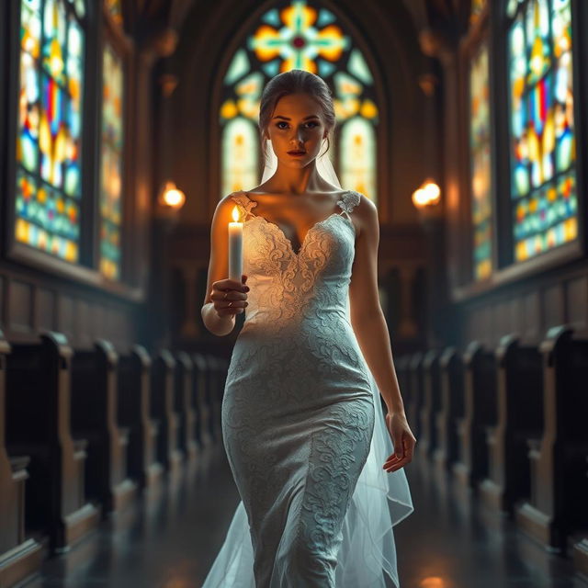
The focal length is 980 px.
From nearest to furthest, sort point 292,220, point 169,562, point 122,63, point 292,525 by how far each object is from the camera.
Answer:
1. point 292,525
2. point 292,220
3. point 169,562
4. point 122,63

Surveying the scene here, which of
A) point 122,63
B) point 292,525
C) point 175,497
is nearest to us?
point 292,525

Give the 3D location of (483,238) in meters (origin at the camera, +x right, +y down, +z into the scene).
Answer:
(2.59, -0.76, 13.34)

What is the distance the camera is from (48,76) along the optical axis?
989 centimetres

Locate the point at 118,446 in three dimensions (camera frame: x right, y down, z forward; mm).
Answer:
(-1245, 1082, 6902)

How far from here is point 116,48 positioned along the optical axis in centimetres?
1330

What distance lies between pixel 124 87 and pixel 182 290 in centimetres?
322

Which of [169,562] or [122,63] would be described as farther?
[122,63]

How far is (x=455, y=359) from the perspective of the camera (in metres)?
9.59

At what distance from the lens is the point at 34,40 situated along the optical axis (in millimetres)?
9430

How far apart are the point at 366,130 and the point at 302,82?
1339 cm

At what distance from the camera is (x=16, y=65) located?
7.91 meters

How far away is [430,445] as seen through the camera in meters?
10.8

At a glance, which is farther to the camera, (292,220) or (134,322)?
(134,322)

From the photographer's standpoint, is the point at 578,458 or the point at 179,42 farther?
the point at 179,42

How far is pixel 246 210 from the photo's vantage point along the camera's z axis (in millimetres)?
2682

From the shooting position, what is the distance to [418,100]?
15.3 metres

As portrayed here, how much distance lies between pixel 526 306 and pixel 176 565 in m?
6.79

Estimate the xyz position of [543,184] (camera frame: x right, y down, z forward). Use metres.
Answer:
(2.57, -1.13, 10.04)

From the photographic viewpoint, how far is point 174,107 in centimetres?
1536

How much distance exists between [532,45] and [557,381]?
619 centimetres

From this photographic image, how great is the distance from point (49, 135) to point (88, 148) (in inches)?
53.5

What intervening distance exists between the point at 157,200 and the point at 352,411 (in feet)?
40.5
